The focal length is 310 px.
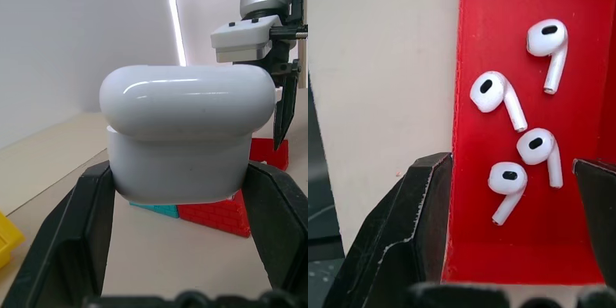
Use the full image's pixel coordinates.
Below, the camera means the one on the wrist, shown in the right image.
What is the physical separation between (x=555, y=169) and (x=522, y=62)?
5.2cm

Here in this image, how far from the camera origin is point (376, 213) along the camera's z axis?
0.070 metres

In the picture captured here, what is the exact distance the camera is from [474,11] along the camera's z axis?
13.6 cm

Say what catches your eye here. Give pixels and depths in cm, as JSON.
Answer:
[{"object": "earbuds", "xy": [536, 148], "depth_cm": 13.5}]

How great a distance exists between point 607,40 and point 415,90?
9.3 cm

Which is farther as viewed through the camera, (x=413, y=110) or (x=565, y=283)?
(x=413, y=110)

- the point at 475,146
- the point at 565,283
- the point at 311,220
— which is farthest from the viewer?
the point at 311,220

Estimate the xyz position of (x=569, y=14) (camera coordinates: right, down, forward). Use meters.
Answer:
(0.049, -0.064, 0.135)

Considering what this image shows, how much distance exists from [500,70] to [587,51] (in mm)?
42

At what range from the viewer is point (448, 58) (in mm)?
143

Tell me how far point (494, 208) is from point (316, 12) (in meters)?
0.122

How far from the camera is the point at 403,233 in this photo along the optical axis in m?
0.063

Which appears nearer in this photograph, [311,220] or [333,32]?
[333,32]

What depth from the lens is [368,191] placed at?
0.511ft

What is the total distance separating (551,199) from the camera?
5.89 inches

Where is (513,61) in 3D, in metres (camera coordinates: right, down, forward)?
(0.024, -0.043, 0.139)

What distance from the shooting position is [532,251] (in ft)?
0.488

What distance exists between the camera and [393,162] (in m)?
0.153
